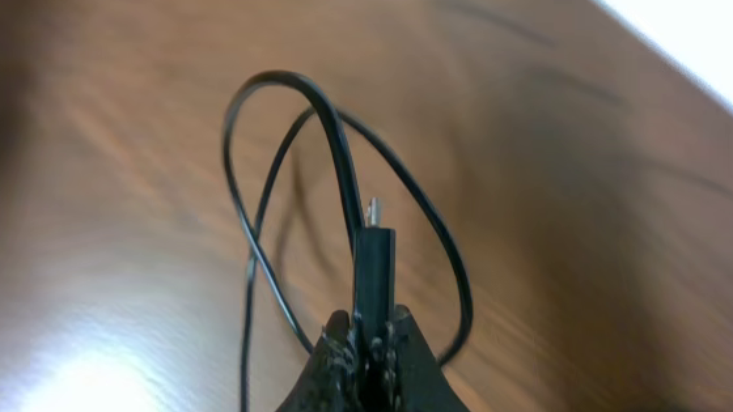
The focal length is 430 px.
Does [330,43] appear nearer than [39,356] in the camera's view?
No

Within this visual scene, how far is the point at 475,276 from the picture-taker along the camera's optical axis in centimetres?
29.5

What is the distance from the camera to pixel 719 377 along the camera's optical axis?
31.8 centimetres

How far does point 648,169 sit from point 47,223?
1.385 ft

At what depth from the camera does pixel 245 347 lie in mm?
260

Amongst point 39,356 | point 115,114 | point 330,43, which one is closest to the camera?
point 39,356

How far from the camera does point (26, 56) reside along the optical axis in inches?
10.27

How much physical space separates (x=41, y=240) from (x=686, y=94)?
48.3 centimetres

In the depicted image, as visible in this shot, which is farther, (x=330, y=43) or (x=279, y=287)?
(x=330, y=43)

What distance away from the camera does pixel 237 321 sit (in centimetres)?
26.1

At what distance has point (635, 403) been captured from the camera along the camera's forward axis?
303mm

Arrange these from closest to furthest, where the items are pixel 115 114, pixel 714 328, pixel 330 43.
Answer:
1. pixel 115 114
2. pixel 330 43
3. pixel 714 328

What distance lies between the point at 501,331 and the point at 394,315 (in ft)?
0.743

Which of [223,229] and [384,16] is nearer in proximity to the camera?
[223,229]

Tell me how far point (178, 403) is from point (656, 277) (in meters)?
0.343

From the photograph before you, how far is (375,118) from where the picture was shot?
0.298m

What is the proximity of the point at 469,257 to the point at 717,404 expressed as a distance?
218mm

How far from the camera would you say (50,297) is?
244 millimetres

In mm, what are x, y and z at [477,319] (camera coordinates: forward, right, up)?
(291, 75, -78)

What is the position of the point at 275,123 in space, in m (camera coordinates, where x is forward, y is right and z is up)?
(0.284, -0.061, 0.055)

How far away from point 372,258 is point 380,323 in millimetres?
14

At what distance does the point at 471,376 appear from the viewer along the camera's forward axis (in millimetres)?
284

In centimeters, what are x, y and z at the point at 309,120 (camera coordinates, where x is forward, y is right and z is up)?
(28.9, -3.9, 5.8)
